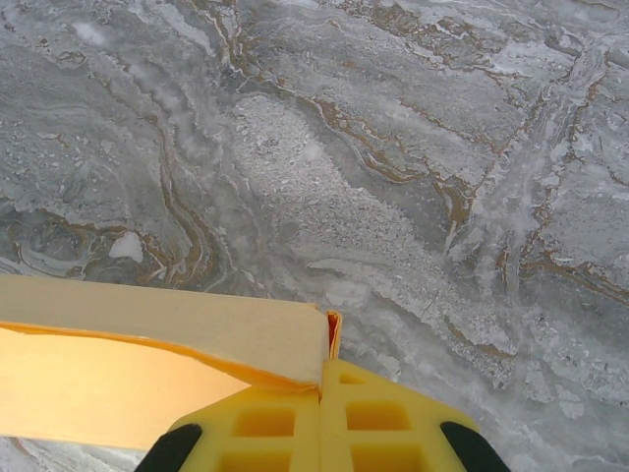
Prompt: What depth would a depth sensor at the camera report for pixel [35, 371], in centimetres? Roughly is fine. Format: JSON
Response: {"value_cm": 11}

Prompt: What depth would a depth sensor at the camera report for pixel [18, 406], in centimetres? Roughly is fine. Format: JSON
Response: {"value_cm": 11}

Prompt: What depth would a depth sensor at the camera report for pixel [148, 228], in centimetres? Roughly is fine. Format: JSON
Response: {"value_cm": 23}

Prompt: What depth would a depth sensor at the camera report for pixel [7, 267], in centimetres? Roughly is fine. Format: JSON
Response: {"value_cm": 23}

